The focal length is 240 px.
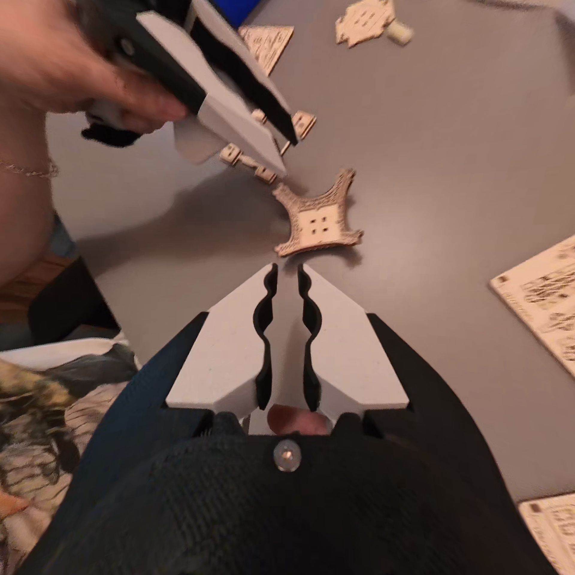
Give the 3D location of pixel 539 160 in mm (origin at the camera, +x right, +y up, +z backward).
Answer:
(190, 96, -182)

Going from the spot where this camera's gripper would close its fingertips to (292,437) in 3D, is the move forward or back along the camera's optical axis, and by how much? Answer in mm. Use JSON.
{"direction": "back", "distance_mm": 100}

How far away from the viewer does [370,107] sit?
9.41 inches

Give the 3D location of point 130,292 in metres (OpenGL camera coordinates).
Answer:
(-0.186, -0.006, -0.287)

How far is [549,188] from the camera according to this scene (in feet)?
0.577

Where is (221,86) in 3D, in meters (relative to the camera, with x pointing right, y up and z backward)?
(-0.038, 0.115, -0.138)

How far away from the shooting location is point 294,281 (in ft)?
0.735

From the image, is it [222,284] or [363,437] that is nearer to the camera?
[363,437]

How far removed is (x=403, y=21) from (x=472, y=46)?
0.079m

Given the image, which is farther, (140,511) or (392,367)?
(392,367)

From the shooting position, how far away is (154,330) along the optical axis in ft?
0.865

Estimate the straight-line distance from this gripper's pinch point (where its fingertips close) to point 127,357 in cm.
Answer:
25.8

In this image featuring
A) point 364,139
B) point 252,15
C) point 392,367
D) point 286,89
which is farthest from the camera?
point 252,15

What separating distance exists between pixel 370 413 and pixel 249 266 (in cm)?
19.8

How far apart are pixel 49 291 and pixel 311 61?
0.500m

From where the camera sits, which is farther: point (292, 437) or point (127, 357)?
point (127, 357)

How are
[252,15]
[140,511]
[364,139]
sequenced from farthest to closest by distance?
[252,15], [364,139], [140,511]

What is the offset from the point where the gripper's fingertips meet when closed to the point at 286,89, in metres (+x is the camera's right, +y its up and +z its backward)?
(-0.001, 0.214, -0.127)

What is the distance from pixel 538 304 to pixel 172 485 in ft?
0.733

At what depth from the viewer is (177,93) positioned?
13.0 cm

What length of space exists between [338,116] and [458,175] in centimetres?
13.2

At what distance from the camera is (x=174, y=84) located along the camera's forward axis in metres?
0.126

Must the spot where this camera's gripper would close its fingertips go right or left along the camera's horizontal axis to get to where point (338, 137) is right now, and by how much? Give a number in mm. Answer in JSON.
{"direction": "right", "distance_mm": 51}

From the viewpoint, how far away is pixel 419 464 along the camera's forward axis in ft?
0.159

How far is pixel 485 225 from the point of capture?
184mm

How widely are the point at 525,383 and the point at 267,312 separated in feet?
0.582

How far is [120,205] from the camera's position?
0.328 metres
